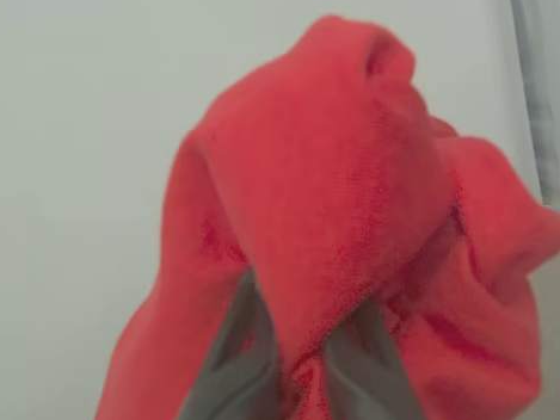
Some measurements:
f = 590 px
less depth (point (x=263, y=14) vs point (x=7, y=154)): point (x=7, y=154)
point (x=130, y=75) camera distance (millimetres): 562
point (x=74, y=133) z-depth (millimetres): 531
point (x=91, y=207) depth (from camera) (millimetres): 541
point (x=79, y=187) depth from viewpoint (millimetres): 534
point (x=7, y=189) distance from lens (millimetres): 497
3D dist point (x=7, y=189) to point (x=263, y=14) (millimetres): 324
